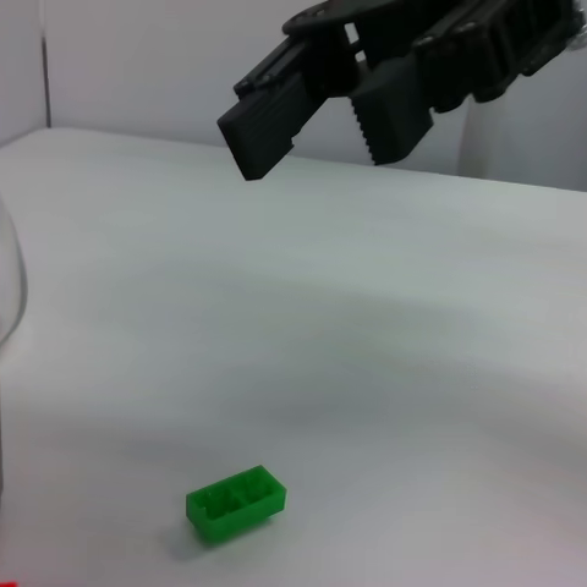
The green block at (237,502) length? My estimate is 0.034 m.
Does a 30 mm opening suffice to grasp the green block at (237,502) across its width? yes
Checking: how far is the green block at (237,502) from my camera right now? It's about 0.252 m away.
